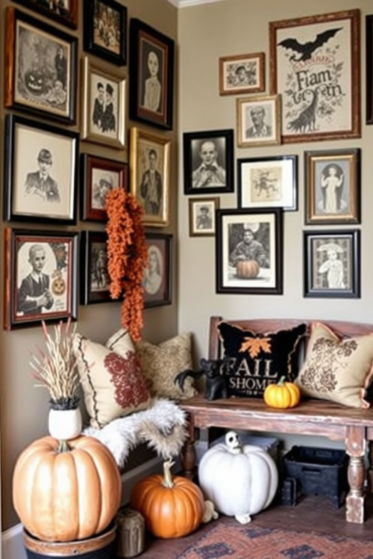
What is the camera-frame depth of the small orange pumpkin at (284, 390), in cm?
365.8
